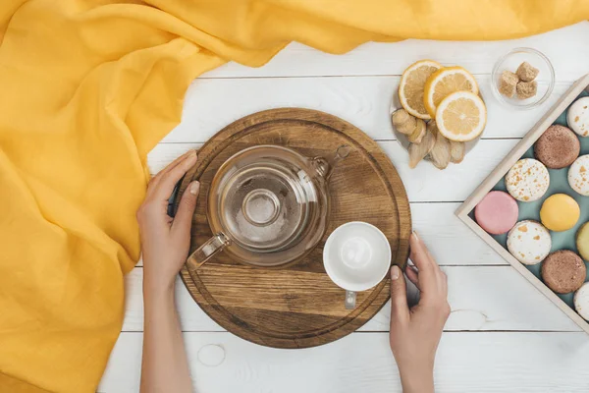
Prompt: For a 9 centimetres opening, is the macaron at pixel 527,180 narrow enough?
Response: yes

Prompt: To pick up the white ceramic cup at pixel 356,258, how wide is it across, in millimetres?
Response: 76

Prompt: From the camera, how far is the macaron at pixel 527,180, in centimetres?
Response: 90.3

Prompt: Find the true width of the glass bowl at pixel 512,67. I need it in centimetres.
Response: 7.5

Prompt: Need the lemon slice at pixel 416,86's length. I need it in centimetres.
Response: 6.4

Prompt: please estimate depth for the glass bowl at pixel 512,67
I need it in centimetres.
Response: 94.2

